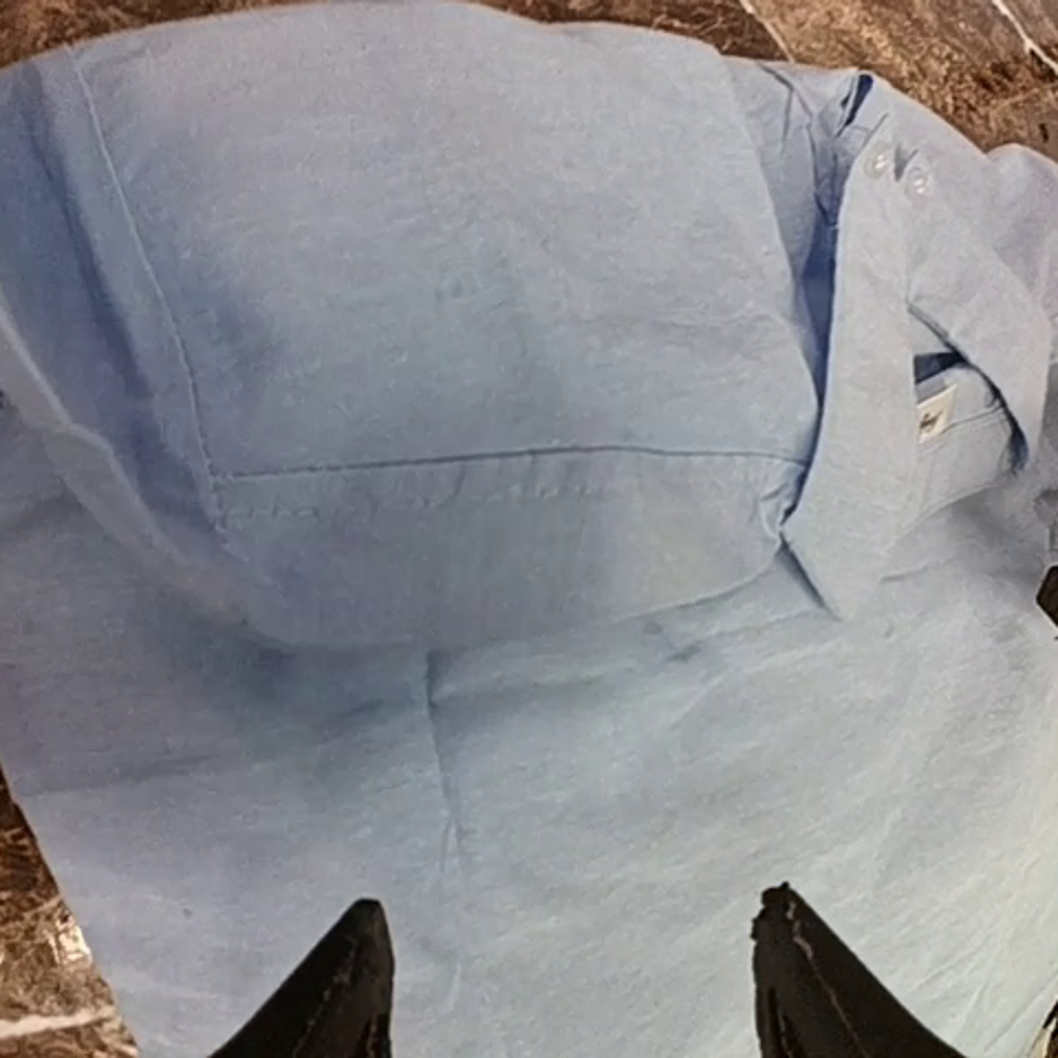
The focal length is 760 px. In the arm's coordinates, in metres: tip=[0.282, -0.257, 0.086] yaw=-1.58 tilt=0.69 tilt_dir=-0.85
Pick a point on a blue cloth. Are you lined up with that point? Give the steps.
Blue cloth: pixel (516, 622)
Going straight down, the gripper lands at: (407, 798)
Offset right in the picture ~ 0.018 m
Offset up in the picture ~ 0.037 m
Picture right, in the arm's axes = (cos(yaw), sin(yaw)) = (cos(-1.58), sin(-1.58)) = (-0.009, -1.000)
Picture up, in the arm's axes = (-sin(yaw), cos(yaw)) = (1.000, -0.009)
Move = offset right * picture right + offset up * picture up = 0.018 * (-0.009, -1.000) + 0.037 * (1.000, -0.009) = (0.037, -0.018) m
New position = tip + move = (0.282, -0.257) + (0.037, -0.018) = (0.319, -0.275) m
Length of the move = sqrt(0.037**2 + (-0.018)**2) = 0.041 m
Lined up (within 0.02 m)? 0.041 >= 0.02, so no
